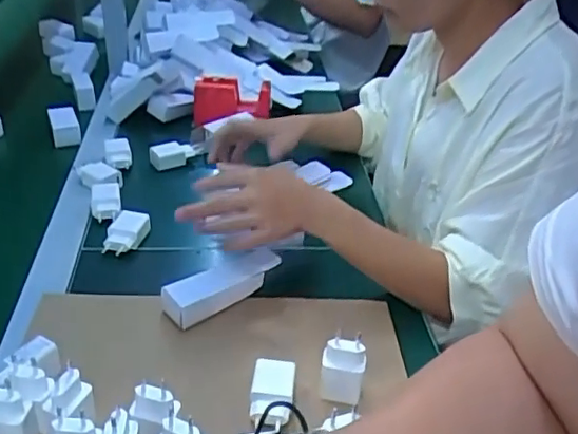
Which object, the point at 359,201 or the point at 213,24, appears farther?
the point at 213,24

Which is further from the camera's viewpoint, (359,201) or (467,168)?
(359,201)

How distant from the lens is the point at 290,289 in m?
0.72

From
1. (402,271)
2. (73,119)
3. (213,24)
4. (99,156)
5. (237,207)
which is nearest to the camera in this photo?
(237,207)

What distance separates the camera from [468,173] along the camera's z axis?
714 mm

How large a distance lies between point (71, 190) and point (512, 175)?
599 millimetres

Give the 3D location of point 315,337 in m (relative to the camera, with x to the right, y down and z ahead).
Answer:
(0.028, 0.128, 0.671)

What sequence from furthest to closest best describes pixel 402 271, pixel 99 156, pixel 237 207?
1. pixel 99 156
2. pixel 402 271
3. pixel 237 207

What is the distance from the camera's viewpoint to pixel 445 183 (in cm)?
75.0

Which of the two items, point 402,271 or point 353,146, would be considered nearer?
point 402,271

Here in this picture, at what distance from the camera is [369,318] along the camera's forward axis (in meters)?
0.70

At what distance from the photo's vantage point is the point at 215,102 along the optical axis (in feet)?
3.70

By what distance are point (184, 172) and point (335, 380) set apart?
497 millimetres

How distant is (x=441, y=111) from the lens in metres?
0.79

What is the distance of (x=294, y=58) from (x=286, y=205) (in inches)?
31.07

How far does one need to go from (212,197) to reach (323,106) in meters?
0.75

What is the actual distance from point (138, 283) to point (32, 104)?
0.54 meters

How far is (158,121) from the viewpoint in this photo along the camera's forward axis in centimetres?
110.8

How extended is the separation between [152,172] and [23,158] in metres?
0.34

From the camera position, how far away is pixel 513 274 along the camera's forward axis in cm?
66.5

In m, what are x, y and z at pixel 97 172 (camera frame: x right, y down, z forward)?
(-0.273, -0.063, 0.894)

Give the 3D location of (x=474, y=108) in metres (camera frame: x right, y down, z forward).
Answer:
(0.205, -0.120, 0.727)

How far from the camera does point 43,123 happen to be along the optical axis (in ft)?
3.71
